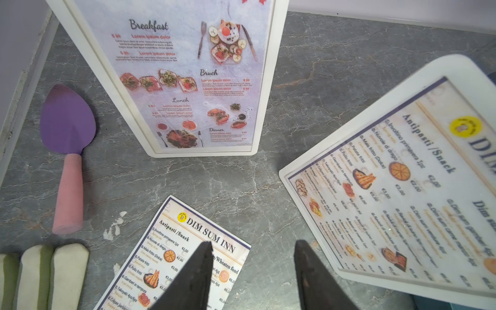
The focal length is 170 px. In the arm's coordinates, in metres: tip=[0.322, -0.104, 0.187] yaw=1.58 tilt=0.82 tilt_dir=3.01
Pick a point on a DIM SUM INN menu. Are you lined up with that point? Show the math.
DIM SUM INN menu: at (179, 228)
Going straight down, the gripper lands at: (233, 231)
Gap right in the picture ≈ -0.077 m
Gap up in the picture ≈ 0.004 m
Picture right, in the arm's axes = (cos(yaw), sin(yaw)) = (cos(1.58), sin(1.58)) = (-0.009, 1.000)
Picture up, in the arm's axes = (-sin(yaw), cos(yaw)) = (-1.000, -0.009)
Move = gap right · picture right + gap up · picture up = -0.077 · (-0.009, 1.000) + 0.004 · (-1.000, -0.009) = (-0.003, -0.077) m
New position = tip + move = (0.322, -0.104) + (-0.003, -0.077) = (0.319, -0.181) m
Length of the move = √((-0.003)² + (-0.077)²) = 0.077 m
Lined up (within 0.02 m)? 0.077 ≥ 0.02, so no
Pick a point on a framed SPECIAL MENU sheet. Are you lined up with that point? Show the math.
Framed SPECIAL MENU sheet: at (181, 59)
Going straight down, the gripper lands at: (233, 231)
Gap right in the picture ≈ -0.059 m
Gap up in the picture ≈ 0.143 m
Picture right, in the arm's axes = (cos(yaw), sin(yaw)) = (cos(1.58), sin(1.58)) = (-0.009, 1.000)
Picture up, in the arm's axes = (-sin(yaw), cos(yaw)) = (-1.000, -0.009)
Move = gap right · picture right + gap up · picture up = -0.059 · (-0.009, 1.000) + 0.143 · (-1.000, -0.009) = (-0.142, -0.060) m
New position = tip + move = (0.322, -0.104) + (-0.142, -0.060) = (0.180, -0.164) m
Length of the move = √((-0.142)² + (-0.060)²) = 0.154 m
Lined up (within 0.02 m)? 0.154 ≥ 0.02, so no
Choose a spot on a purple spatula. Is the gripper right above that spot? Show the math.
Purple spatula: at (68, 127)
Going straight down, the gripper lands at: (233, 231)
Gap right in the picture ≈ -0.256 m
Gap up in the picture ≈ 0.140 m
Picture right, in the arm's axes = (cos(yaw), sin(yaw)) = (cos(1.58), sin(1.58)) = (-0.009, 1.000)
Picture up, in the arm's axes = (-sin(yaw), cos(yaw)) = (-1.000, -0.009)
Move = gap right · picture right + gap up · picture up = -0.256 · (-0.009, 1.000) + 0.140 · (-1.000, -0.009) = (-0.138, -0.257) m
New position = tip + move = (0.322, -0.104) + (-0.138, -0.257) = (0.184, -0.361) m
Length of the move = √((-0.138)² + (-0.257)²) = 0.292 m
Lined up (within 0.02 m)? 0.292 ≥ 0.02, so no
